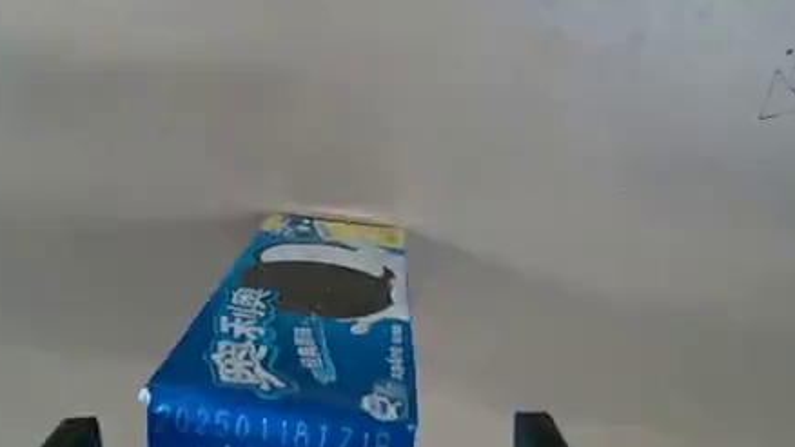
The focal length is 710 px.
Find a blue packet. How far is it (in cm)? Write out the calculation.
Location: (285, 426)
Edges: (145, 409), (418, 411)
Size in the image = sqrt((418 - 145)^2 + (411 - 409)^2) = 273 px
Actual size ≈ 6.1 cm
Depth = focal length * actual size / size in the image = 710 * 6.1 / 273 = 15.9 cm
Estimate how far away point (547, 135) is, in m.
0.31
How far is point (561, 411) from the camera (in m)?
0.33
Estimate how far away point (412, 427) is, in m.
0.15
